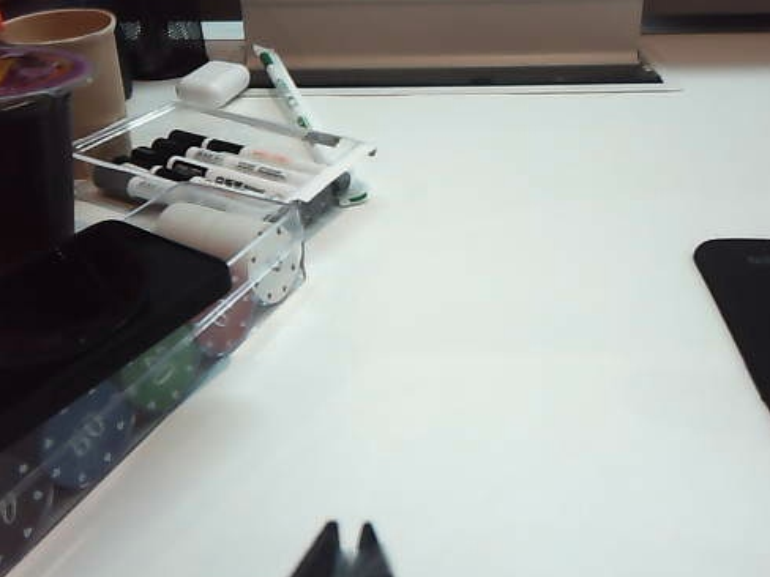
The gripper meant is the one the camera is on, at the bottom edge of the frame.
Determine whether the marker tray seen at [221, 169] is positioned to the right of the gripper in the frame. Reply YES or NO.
NO
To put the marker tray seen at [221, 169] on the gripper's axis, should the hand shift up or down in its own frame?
down
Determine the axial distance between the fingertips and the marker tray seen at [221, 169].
0.34 meters
